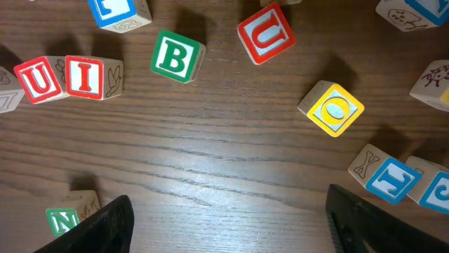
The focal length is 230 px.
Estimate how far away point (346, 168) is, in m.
0.20
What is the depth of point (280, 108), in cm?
19.3
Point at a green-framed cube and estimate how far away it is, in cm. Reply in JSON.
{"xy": [178, 55], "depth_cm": 15.9}
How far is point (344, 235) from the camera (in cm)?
8.3
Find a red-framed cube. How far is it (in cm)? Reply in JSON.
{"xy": [94, 73], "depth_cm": 16.6}
